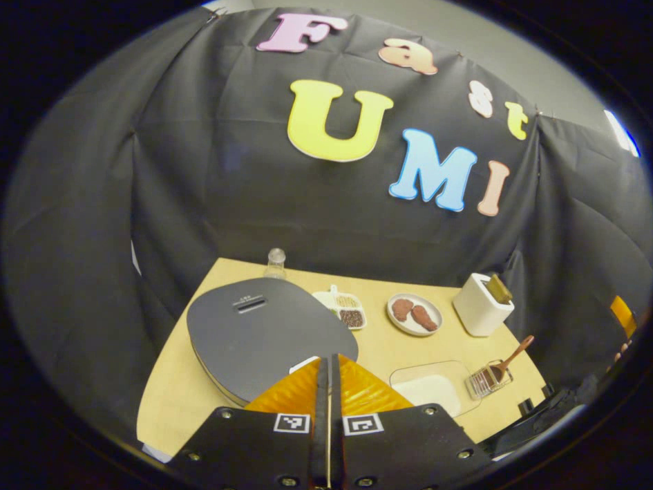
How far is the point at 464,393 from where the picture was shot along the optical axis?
1.218ft

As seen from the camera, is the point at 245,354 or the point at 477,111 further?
the point at 477,111

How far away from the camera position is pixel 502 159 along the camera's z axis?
732mm

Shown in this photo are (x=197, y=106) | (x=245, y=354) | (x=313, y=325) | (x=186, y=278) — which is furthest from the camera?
(x=186, y=278)

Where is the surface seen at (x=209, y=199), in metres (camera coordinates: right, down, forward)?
(-0.406, -0.182, 0.672)

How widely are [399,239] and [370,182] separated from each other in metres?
0.29

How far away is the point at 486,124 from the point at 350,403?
1.15m

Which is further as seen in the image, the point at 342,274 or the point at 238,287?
the point at 342,274

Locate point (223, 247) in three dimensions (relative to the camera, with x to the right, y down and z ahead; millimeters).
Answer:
(-386, 6, 762)

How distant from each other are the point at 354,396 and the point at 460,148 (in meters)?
0.97

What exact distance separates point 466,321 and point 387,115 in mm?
890

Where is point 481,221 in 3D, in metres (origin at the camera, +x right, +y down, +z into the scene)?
(0.753, -0.137, 0.873)

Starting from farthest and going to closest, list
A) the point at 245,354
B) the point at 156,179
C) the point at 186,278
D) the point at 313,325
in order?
the point at 186,278
the point at 156,179
the point at 313,325
the point at 245,354

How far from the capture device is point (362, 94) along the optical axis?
57.3cm

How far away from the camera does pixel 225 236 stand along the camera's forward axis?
74.6 centimetres

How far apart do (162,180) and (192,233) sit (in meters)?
0.26

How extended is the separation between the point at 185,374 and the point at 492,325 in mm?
932

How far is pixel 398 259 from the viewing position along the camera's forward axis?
2.949ft

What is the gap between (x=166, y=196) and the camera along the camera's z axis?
0.63 meters

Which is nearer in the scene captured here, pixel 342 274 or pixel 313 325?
pixel 313 325

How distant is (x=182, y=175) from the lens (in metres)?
0.61

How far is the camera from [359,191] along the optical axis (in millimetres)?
741

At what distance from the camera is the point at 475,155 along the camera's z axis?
0.71 metres
